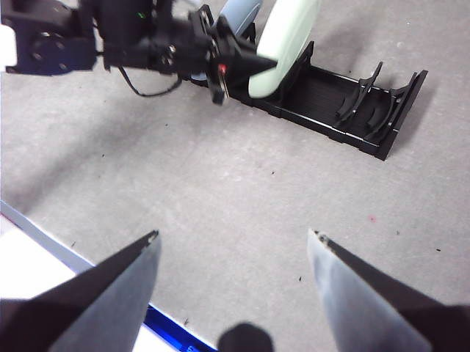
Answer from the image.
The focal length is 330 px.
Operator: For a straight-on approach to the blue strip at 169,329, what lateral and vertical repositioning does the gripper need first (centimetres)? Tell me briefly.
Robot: 9.6 cm left and 28.4 cm down in the gripper frame.
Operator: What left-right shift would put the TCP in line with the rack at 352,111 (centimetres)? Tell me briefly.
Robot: 17.3 cm right to line up with the rack at 352,111.
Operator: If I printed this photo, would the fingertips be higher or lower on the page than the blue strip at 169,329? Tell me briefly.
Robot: In the photo, the fingertips appear higher than the blue strip at 169,329.
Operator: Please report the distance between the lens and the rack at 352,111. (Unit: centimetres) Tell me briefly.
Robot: It's roughly 50.9 cm from the lens.
